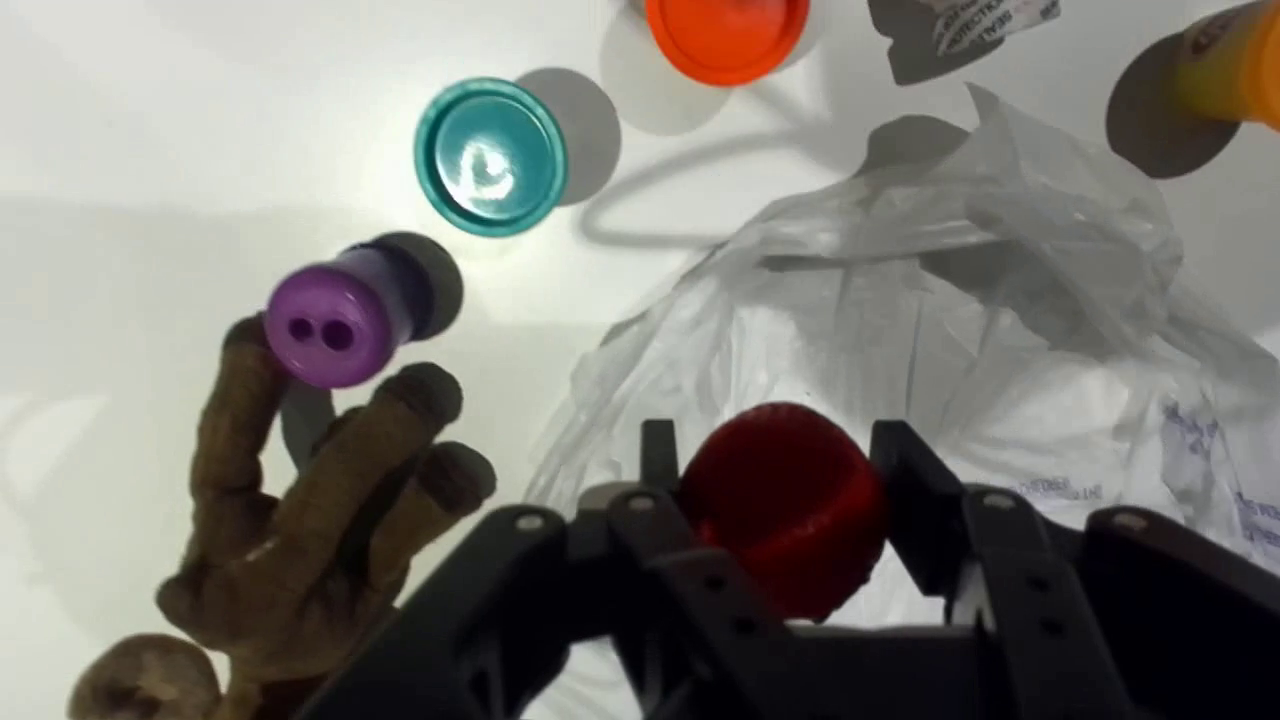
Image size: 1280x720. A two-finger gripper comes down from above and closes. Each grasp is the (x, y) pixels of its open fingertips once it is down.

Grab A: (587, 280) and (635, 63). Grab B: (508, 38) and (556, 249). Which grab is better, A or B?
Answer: B

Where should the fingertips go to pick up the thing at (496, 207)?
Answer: [[467, 50], [541, 248]]

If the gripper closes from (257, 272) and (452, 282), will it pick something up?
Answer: Yes

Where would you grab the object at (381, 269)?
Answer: [[299, 236], [412, 377]]

